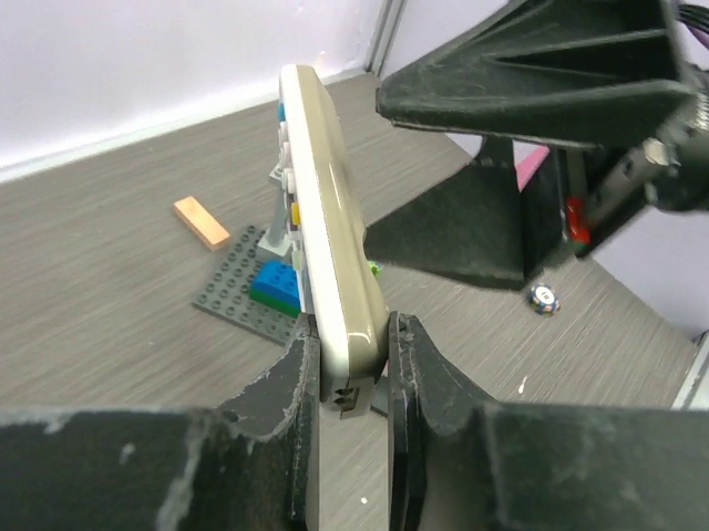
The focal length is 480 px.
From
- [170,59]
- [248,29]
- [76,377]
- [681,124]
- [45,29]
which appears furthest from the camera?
[248,29]

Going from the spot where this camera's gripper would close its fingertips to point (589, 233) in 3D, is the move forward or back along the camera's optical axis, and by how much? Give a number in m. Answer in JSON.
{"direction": "forward", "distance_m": 0.038}

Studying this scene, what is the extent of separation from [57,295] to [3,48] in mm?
254

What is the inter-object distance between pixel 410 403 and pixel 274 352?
43.8cm

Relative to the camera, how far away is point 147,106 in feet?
2.12

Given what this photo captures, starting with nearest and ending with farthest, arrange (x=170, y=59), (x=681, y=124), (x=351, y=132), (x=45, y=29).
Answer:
(x=681, y=124) → (x=45, y=29) → (x=170, y=59) → (x=351, y=132)

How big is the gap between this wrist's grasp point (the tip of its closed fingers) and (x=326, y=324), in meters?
0.03

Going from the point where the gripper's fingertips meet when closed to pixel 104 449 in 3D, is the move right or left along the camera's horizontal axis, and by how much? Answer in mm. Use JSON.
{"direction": "left", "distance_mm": 20}

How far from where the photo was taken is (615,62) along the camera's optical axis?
13.3 centimetres

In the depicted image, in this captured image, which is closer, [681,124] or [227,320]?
[681,124]

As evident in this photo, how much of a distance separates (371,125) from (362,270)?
2.270 ft

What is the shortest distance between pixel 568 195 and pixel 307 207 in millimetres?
112

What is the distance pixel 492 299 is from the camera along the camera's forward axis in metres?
0.62

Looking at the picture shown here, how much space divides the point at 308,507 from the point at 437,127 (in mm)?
103

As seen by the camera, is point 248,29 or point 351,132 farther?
point 351,132

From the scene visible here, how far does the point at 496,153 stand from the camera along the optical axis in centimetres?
24.2

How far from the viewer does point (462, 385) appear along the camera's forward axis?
88 millimetres

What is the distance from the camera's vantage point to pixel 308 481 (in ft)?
0.21

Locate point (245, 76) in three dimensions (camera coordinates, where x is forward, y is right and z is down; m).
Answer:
(0.729, -0.164, -0.286)

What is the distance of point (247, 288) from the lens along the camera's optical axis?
0.53 metres

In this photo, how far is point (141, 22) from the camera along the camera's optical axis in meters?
0.56

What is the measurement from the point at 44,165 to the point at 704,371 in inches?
35.20

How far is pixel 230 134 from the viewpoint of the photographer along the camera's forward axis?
2.254 feet

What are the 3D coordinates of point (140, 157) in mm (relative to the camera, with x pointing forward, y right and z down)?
(618, -272, -138)

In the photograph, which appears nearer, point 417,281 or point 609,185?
point 609,185

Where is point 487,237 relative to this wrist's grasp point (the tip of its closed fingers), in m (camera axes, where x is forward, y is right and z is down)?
(0.073, 0.060, -0.032)

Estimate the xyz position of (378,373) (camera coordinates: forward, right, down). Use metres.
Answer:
(0.123, 0.006, 0.028)
